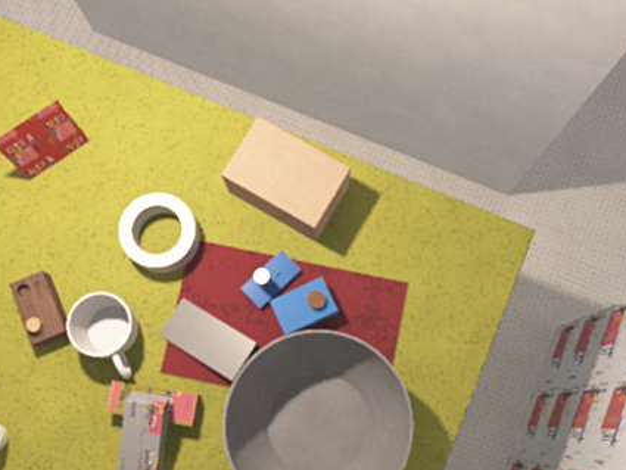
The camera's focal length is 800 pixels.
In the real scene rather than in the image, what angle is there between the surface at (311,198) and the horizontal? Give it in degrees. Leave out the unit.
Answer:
0
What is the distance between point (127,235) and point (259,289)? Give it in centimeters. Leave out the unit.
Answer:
21.1
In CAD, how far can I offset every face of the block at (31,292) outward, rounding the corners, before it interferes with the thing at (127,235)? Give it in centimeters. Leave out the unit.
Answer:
12.4
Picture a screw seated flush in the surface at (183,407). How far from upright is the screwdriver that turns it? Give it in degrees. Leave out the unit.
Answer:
0
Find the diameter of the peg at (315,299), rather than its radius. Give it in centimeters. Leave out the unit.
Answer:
2.7
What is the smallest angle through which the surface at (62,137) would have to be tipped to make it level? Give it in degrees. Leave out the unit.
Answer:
80
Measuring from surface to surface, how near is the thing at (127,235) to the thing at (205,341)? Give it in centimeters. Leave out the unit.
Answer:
4.5
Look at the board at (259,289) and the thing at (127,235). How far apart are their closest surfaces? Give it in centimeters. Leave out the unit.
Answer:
9.0
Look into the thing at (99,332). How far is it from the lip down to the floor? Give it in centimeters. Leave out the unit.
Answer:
7.1
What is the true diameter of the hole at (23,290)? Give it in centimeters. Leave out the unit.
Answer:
1.9
